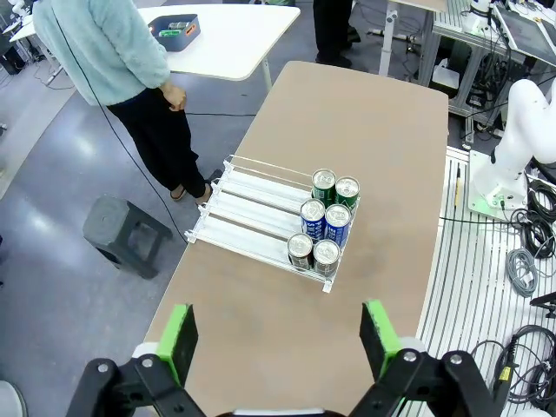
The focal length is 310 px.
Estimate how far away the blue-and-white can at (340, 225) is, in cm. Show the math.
Physical span ≈ 4.3 cm
Edges: (327, 225), (348, 225)
Span in the image = 348 − 327 = 21 px
Distance = focal length × physical span / span in the image = 310 × 4.3 / 21 = 63.5 cm
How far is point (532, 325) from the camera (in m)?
0.67
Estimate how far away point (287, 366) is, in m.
0.63
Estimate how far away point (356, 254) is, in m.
0.72
